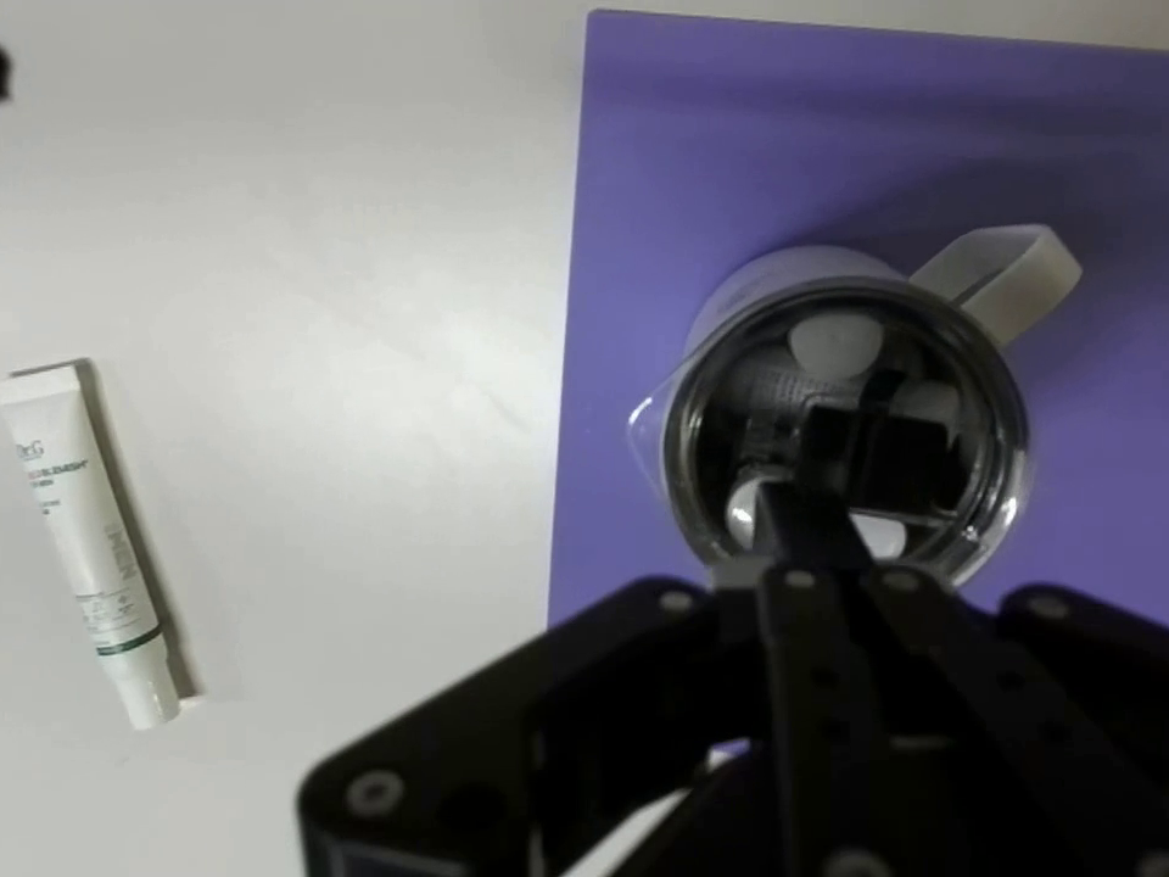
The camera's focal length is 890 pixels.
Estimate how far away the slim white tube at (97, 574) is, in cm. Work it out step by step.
Physical size ≈ 14.3 cm
Edges: (32, 373), (147, 727)
Size in pixels = √((147 − 32)² + (727 − 373)²) = 372 px
Distance from the camera = focal length × physical size ÷ size in pixels = 890 × 14.3 ÷ 372 = 34.2 cm
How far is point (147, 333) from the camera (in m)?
0.324
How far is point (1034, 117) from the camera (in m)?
0.273
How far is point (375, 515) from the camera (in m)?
0.337
